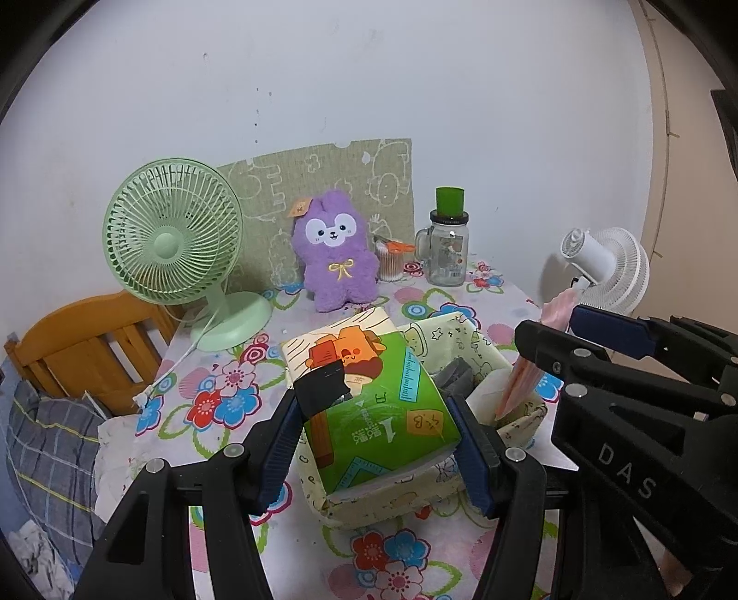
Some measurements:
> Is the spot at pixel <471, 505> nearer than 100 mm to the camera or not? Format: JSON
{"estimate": false}
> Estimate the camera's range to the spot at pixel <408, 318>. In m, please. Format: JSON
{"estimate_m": 0.467}
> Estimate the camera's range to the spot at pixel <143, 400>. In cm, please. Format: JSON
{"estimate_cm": 33.0}
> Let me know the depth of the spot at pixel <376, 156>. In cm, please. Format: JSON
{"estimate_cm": 49.5}
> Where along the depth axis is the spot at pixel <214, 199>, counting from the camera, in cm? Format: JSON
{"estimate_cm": 29.6}
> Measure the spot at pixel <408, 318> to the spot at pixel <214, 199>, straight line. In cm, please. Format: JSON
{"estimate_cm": 34.6}
